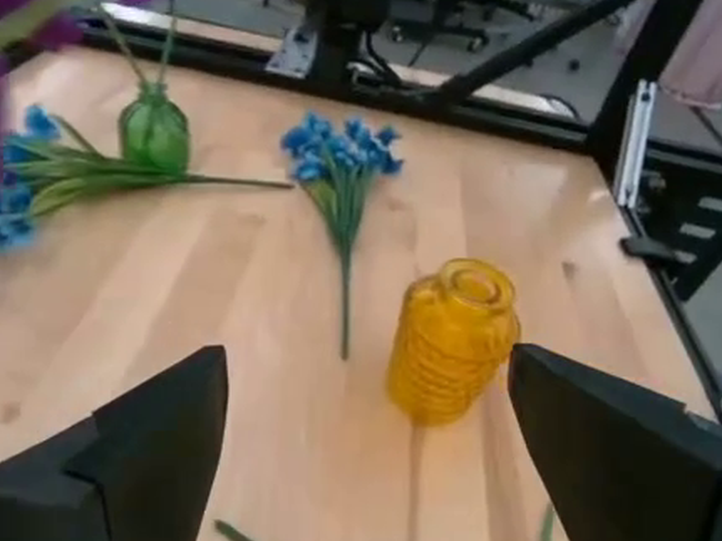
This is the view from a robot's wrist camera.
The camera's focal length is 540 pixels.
Q: Hey, how wide's the green vase at [153, 124] in cm?
A: roughly 6.0 cm
Q: How wide do my fingers need to spread to hold the yellow vase at [458, 325] in cm?
A: roughly 6.7 cm
Q: Can you tell how far the blue flower sprig at [339, 158] is from the camera in cm?
A: roughly 54.8 cm
Q: Of the two, the stem at [108, 19] and the green vase at [153, 124], which one is farther back?
A: the stem
